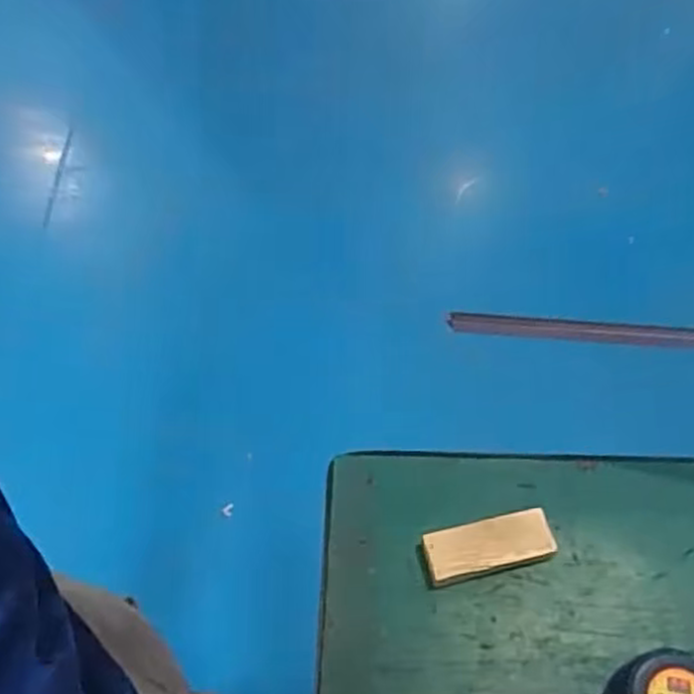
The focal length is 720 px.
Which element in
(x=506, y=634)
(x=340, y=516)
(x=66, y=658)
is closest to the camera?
(x=66, y=658)

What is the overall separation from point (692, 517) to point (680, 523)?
11 mm

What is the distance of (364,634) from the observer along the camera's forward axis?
510 millimetres

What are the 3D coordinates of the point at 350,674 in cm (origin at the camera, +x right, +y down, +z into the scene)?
(0.3, 23.0, 49.1)

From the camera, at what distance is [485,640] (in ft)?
1.658

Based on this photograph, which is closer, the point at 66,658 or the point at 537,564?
the point at 66,658

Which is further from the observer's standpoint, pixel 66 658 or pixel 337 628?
pixel 337 628

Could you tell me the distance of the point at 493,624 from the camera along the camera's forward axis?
0.511 metres

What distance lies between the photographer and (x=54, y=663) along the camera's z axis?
0.336 meters

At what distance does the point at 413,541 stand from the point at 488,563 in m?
0.062

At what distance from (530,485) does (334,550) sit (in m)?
0.166

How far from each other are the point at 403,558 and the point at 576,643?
13.7 centimetres

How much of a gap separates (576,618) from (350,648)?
166 mm

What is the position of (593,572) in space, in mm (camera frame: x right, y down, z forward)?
(186, 171, 532)

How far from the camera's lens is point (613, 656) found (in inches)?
19.42

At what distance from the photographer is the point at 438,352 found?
2469 millimetres

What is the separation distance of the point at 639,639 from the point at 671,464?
0.146 m

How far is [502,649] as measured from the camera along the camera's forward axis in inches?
19.73

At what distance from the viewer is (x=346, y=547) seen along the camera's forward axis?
0.546 m

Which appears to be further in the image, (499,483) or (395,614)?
(499,483)

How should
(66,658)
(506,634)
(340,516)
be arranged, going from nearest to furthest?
(66,658) → (506,634) → (340,516)

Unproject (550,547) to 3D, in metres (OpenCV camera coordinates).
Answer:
(0.151, 0.150, 0.524)

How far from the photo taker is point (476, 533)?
20.96 inches
